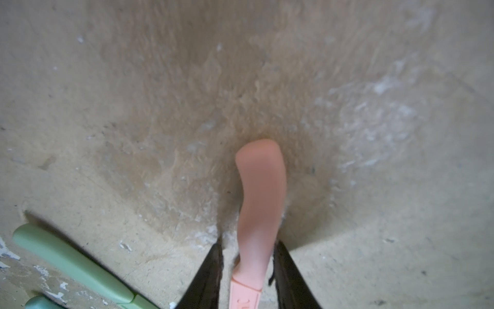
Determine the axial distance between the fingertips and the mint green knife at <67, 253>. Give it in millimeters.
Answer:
14 millimeters more.
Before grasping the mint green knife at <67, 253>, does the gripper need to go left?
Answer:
Yes.
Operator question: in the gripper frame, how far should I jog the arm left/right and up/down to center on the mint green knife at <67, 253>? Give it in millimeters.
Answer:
Shift 123 millimeters to the left and 23 millimeters down.
